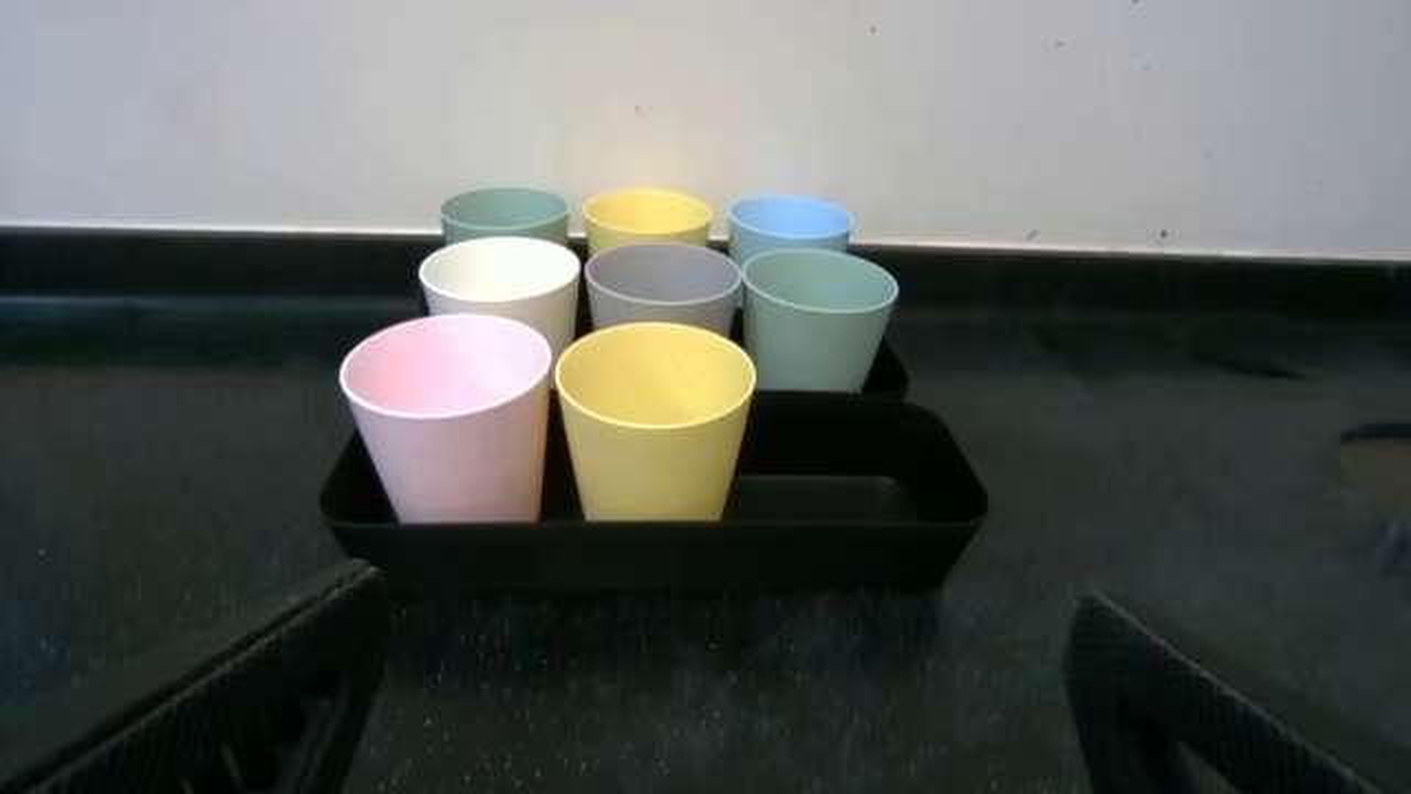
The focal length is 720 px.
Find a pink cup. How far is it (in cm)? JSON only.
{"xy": [444, 378], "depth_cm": 29.7}
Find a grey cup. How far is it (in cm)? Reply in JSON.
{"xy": [658, 283], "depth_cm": 36.8}
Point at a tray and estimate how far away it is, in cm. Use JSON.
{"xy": [860, 503], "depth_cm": 34.2}
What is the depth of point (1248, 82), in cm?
46.4
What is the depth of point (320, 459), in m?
0.354
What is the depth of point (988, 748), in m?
0.241
